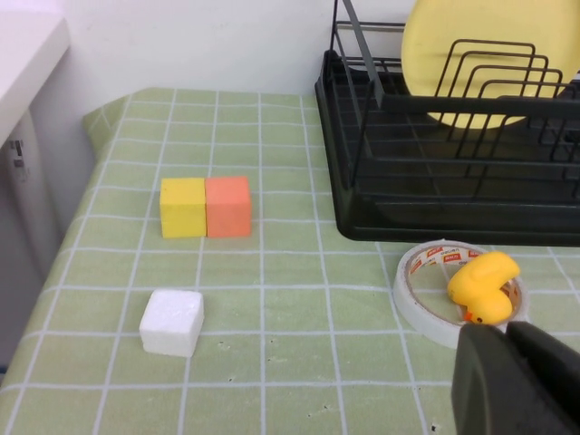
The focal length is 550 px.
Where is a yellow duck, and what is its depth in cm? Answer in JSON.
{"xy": [482, 285], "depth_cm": 39.9}
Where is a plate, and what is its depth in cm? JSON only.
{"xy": [480, 46], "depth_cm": 58.5}
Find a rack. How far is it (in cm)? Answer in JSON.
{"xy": [435, 218], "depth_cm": 47.6}
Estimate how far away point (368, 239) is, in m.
0.481
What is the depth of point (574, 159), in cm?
58.0
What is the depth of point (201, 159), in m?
0.569
